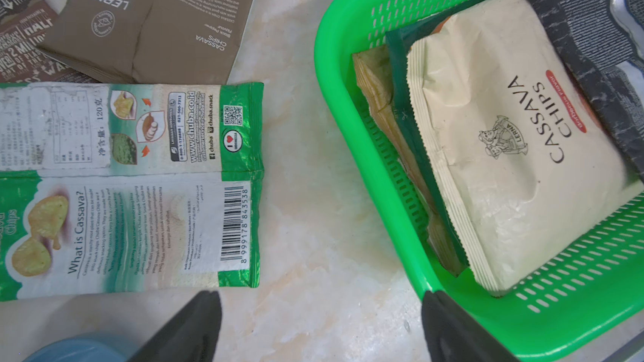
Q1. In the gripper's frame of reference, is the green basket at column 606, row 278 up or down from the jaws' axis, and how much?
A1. 2.2 inches down

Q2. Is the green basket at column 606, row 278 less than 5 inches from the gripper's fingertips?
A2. No

